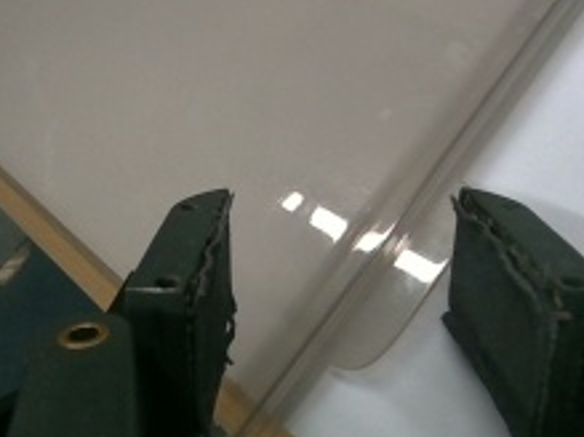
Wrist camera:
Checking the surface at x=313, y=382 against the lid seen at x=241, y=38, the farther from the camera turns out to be the lid seen at x=241, y=38.
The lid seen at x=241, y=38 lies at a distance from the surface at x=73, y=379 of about 125 mm.
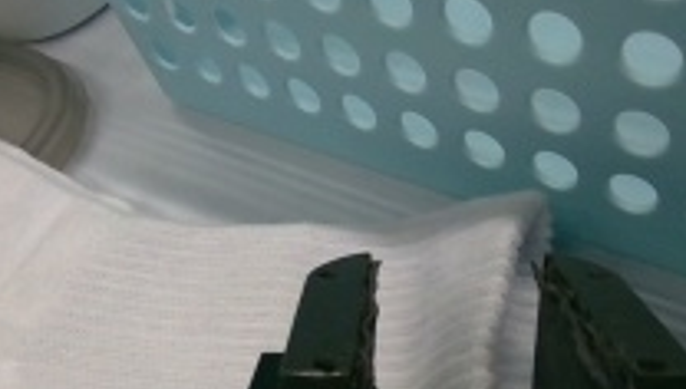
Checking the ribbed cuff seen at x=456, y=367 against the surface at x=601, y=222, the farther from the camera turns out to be the surface at x=601, y=222.
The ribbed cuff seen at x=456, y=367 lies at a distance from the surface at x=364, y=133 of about 72 mm.
